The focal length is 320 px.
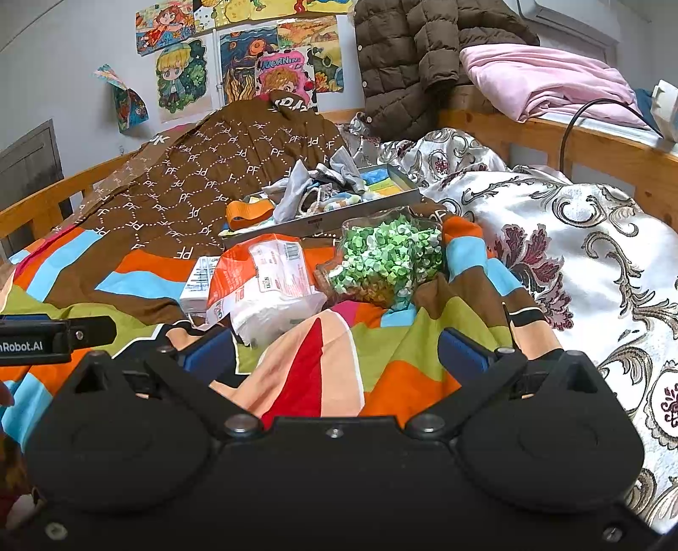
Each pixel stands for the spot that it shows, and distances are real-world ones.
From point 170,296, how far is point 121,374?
15.47 inches

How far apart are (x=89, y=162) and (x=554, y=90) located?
181.0 cm

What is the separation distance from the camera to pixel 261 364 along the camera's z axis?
31.6 centimetres

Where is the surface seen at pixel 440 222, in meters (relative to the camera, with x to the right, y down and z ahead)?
(0.130, -0.081, 0.418)

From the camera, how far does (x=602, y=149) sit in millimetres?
316

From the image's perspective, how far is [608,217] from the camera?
25.4 centimetres

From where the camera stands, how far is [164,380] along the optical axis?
0.07m

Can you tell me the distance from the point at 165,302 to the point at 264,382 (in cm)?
21.6

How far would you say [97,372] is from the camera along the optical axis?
0.07 meters

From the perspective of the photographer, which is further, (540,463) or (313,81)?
(313,81)

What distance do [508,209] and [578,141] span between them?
19.8 cm

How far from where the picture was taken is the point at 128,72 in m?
0.98

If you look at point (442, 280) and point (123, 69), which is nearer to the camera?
point (442, 280)

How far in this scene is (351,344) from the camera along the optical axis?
318mm

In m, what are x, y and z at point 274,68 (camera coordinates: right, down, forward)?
(-0.313, -0.935, 1.145)

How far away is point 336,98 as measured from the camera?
49.09 inches

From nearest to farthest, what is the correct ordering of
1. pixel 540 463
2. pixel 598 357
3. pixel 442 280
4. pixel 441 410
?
pixel 540 463, pixel 441 410, pixel 598 357, pixel 442 280

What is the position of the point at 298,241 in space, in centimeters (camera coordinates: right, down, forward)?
(-6.4, -5.3, 42.7)

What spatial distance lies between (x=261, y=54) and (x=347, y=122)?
0.52 meters

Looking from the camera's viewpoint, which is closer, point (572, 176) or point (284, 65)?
point (572, 176)

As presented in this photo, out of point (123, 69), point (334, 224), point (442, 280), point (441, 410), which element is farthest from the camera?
point (123, 69)

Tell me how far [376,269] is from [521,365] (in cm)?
29.9

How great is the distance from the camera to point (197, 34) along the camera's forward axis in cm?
99.3
